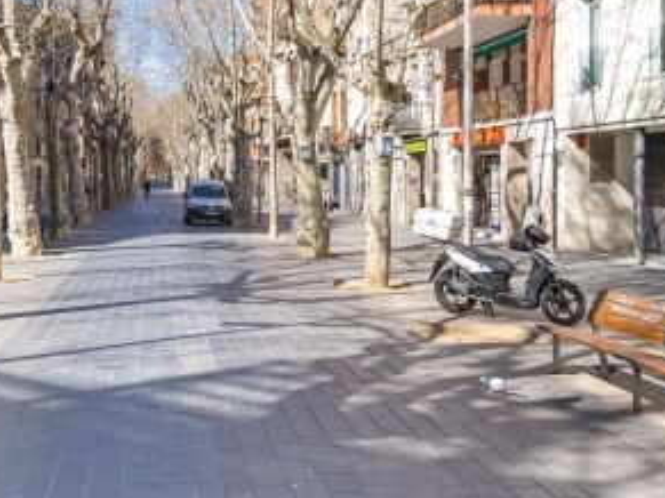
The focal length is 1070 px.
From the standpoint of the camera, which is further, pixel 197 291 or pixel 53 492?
pixel 197 291

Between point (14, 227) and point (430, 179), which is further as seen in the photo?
point (430, 179)

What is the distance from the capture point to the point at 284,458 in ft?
22.3

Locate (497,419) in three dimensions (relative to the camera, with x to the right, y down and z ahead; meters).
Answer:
(1.20, 1.26, 8.20)

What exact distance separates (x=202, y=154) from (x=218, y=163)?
1452 cm

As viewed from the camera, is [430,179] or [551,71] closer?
[551,71]

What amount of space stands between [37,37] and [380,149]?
1037cm

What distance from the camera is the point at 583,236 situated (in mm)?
27120

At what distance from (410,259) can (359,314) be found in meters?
10.5

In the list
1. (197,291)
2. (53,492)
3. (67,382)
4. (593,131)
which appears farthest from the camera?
(593,131)

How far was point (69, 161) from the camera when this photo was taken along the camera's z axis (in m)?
35.2

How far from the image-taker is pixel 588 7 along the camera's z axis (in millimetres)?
26317

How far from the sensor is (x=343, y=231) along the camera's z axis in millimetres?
37321

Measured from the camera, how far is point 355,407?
8421mm

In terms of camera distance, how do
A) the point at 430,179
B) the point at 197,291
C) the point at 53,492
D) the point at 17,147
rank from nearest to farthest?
the point at 53,492 < the point at 197,291 < the point at 17,147 < the point at 430,179

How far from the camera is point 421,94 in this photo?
134ft

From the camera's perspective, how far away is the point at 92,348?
36.2 ft

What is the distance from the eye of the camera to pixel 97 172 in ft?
170

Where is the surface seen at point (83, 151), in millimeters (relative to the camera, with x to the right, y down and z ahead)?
(-10458, -4088, 44268)

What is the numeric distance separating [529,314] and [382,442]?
25.6 ft

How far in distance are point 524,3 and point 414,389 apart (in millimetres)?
21472

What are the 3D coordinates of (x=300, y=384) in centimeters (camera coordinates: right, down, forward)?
(-28, 117, 929)

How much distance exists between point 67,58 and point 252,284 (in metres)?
17.8
